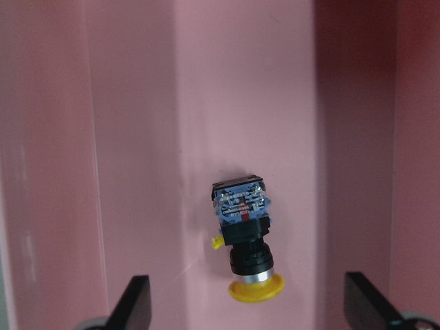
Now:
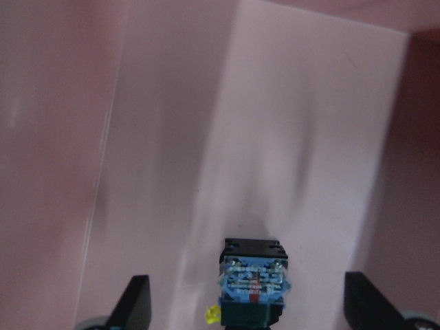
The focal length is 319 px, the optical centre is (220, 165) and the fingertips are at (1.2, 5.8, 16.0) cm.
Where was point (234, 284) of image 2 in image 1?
[227, 211]
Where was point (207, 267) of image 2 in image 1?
[204, 211]
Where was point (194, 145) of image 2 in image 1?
[168, 115]
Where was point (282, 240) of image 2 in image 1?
[257, 173]
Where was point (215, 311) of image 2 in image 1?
[219, 239]
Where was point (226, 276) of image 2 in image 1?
[219, 206]
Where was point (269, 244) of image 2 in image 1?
[247, 177]
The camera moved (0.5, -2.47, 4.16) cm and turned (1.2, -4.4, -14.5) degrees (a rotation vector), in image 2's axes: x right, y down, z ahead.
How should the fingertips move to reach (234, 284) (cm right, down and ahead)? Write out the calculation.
In image 1: (227, 211)
Lens distortion: small
Corrected for the turn = (227, 211) rotated by (-1.2, 4.4, 14.5) degrees = (239, 221)
Shift in y = 221 - 284 = -63 px
Pixels from centre = 221 - 165 = 56 px
Depth = (focal length * move down - pixels from centre * move ahead) / shift = (319 * (-2.47) - 56 * 4.16) / (-63) = (-787.93 - 232.96) / (-63) = -1020.89 / (-63) = 16.2 cm
Right of the camera = (x - centre x) * depth / focal length = (234 - 220) * 16.2 / 319 = 0.7 cm
Down from the camera = (y - centre y) * depth / focal length = (284 - 165) * 16.2 / 319 = 6.0 cm
Offset = (right, down, depth) - fingertips = (0.7, 6.0, 16.2) - (1.2, 5.8, 16.0) = (-0.5, 0.2, 0.2) cm
Between the fingers? yes
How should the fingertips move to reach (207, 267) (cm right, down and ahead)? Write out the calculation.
In image 1: (204, 211)
Lens distortion: small
Corrected for the turn = (204, 211) rotated by (-1.2, 4.4, 14.5) degrees = (216, 215)
Shift in y = 215 - 267 = -52 px
Pixels from centre = 215 - 165 = 50 px
Depth = (focal length * move down - pixels from centre * move ahead) / shift = (319 * (-2.47) - 50 * 4.16) / (-52) = (-787.93 - 208) / (-52) = -995.93 / (-52) = 19.2 cm
Right of the camera = (x - centre x) * depth / focal length = (207 - 220) * 19.2 / 319 = -0.8 cm
Down from the camera = (y - centre y) * depth / focal length = (267 - 165) * 19.2 / 319 = 6.1 cm
Offset = (right, down, depth) - fingertips = (-0.8, 6.1, 19.2) - (1.2, 5.8, 16.0) = (-2.0, 0.3, 3.2) cm
Between the fingers? no
